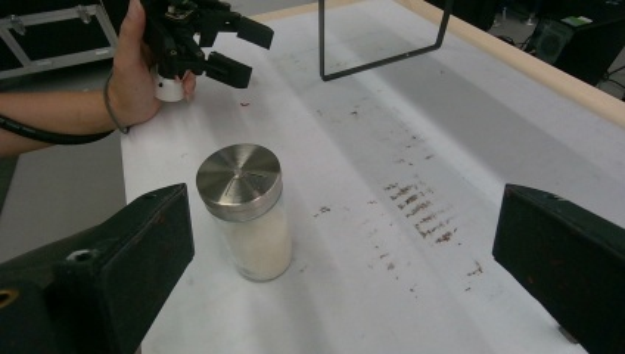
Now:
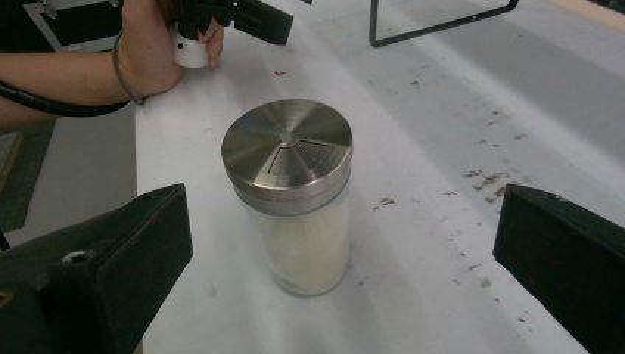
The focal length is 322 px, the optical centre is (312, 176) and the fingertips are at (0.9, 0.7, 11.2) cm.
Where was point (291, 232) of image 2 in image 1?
[244, 233]
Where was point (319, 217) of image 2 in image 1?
[262, 221]
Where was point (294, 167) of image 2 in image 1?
[244, 190]
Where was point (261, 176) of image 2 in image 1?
[222, 197]
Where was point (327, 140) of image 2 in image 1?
[265, 172]
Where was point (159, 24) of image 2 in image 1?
[144, 70]
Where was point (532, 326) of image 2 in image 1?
[419, 294]
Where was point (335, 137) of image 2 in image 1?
[269, 170]
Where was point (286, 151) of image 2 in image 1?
[238, 180]
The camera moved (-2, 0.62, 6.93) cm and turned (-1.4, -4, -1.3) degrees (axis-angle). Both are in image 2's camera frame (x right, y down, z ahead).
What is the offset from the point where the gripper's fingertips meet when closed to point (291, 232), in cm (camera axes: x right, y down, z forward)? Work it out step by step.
Same point in image 1: (244, 233)
Lens distortion: small
Corrected for the turn = (244, 233) rotated by (1.4, 4, 1.3) degrees = (266, 223)
Shift in x = 266 − 291 = -25 px
Pixels from centre = 266 − 312 = -46 px
Depth = (focal length × move right − pixels from centre × move ahead) / shift = (322 × (-2) − (-46) × 6.93) / (-25) = (-644 − (-318.78)) / (-25) = -325.22 / (-25) = 13.0 cm
Right of the camera = (x − centre x) × depth / focal length = (291 − 312) × 13.0 / 322 = -0.8 cm
Down from the camera = (y − centre y) × depth / focal length = (232 − 176) × 13.0 / 322 = 2.3 cm
Offset = (right, down, depth) − fingertips = (-0.8, 2.3, 13.0) − (0.9, 0.7, 11.2) = (-1.7, 1.6, 1.8) cm
Between the fingers? no
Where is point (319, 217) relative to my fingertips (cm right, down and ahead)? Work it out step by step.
Same point in image 1: (262, 221)
Lens distortion: small
Corrected for the turn = (262, 221) rotated by (1.4, 4, 1.3) degrees = (284, 212)
Shift in x = 284 − 319 = -35 px
Pixels from centre = 284 − 312 = -28 px
Depth = (focal length × move right − pixels from centre × move ahead) / shift = (322 × (-2) − (-28) × 6.93) / (-35) = (-644 − (-194.04)) / (-35) = -449.96 / (-35) = 12.9 cm
Right of the camera = (x − centre x) × depth / focal length = (319 − 312) × 12.9 / 322 = 0.3 cm
Down from the camera = (y − centre y) × depth / focal length = (217 − 176) × 12.9 / 322 = 1.6 cm
Offset = (right, down, depth) − fingertips = (0.3, 1.6, 12.9) − (0.9, 0.7, 11.2) = (-0.6, 0.9, 1.7) cm
Between the fingers? maybe
